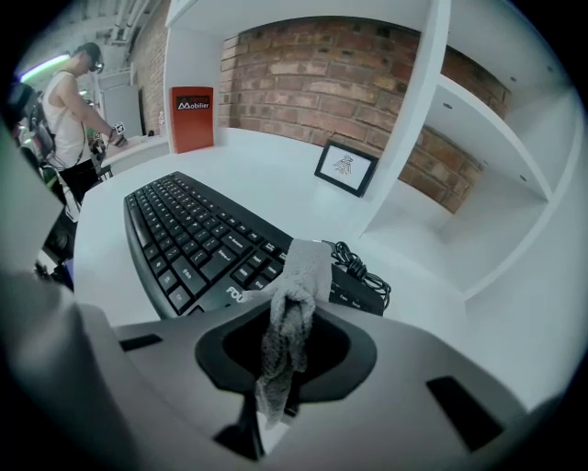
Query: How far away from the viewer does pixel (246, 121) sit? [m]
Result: About 0.521 m from the camera.
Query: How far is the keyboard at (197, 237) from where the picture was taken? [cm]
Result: The keyboard at (197, 237) sits about 14.4 cm away.
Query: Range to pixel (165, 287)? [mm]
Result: Pixel (165, 287) sits about 100 mm away.
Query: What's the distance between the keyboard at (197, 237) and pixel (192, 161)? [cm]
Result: It comes to 37.8 cm.
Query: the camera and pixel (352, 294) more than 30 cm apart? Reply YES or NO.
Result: NO.
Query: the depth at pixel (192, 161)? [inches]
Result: Maybe 14.2 in.
